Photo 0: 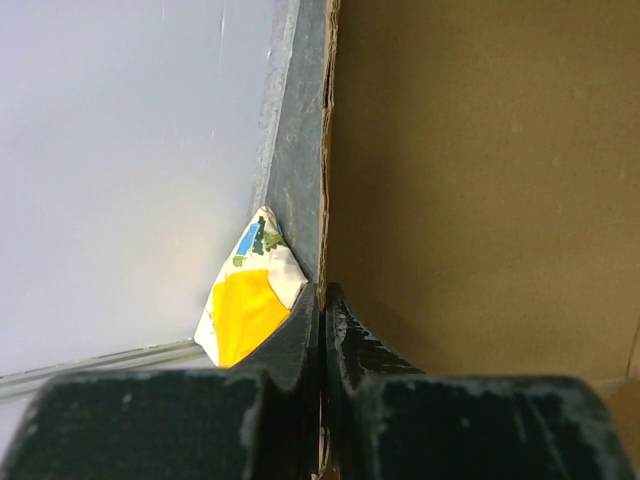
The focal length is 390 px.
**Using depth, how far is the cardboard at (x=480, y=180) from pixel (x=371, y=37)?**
0.082 metres

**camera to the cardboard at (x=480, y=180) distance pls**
0.185 metres

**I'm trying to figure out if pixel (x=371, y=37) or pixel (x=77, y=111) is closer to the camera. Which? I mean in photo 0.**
pixel (x=371, y=37)

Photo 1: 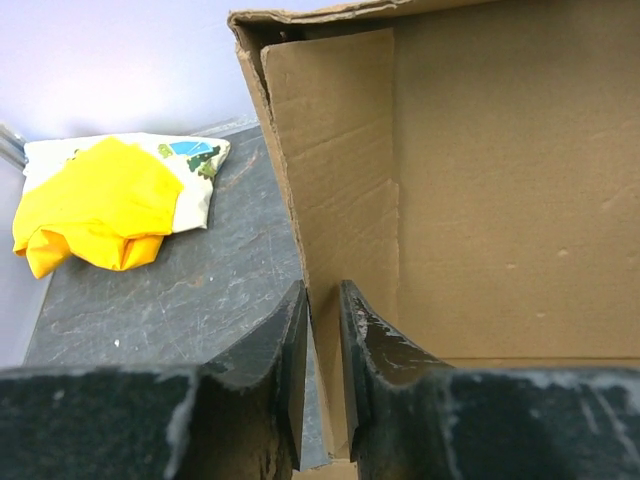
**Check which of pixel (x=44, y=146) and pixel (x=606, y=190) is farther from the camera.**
pixel (x=44, y=146)

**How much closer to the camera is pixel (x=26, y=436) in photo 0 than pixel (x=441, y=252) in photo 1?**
0.163 metres

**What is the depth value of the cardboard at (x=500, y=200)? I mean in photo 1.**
0.179 metres

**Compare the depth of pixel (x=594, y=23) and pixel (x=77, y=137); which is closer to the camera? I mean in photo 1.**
pixel (x=594, y=23)

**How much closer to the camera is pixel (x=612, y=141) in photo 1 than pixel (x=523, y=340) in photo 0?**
0.047 metres

